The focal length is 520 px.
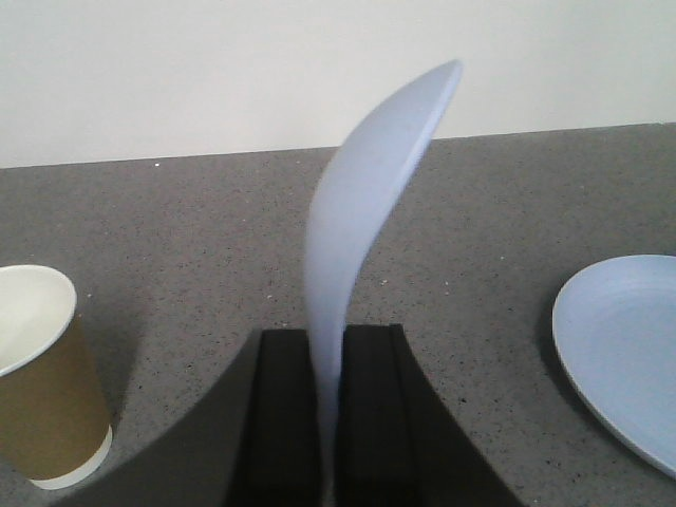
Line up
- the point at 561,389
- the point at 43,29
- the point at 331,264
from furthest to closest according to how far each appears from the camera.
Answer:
the point at 43,29, the point at 561,389, the point at 331,264

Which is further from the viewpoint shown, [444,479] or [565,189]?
[565,189]

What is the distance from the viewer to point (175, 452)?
7.3 cm

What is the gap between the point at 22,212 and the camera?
606 mm

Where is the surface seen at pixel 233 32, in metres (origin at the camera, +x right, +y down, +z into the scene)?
(-0.107, -0.236, 0.612)

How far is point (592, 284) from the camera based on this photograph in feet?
1.486

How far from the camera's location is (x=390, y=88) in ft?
2.208

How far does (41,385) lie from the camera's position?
0.945 feet

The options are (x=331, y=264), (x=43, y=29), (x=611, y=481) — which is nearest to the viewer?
(x=331, y=264)

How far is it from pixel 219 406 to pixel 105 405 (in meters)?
0.321

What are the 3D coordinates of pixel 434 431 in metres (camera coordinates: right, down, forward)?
(0.017, 0.031, 0.084)

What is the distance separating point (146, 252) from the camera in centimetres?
54.2

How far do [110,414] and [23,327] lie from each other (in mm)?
101

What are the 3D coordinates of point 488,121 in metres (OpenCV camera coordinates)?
(0.222, -0.153, 0.715)

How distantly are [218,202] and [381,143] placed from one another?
52.7 cm

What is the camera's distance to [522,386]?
40.0cm

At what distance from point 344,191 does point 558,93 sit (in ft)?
2.279

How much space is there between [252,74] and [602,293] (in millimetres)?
453

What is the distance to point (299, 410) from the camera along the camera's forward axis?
91 millimetres

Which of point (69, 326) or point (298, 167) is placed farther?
point (298, 167)

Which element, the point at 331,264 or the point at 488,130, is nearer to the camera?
the point at 331,264

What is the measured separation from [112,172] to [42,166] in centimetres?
10.0

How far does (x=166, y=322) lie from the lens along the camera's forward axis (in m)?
0.464
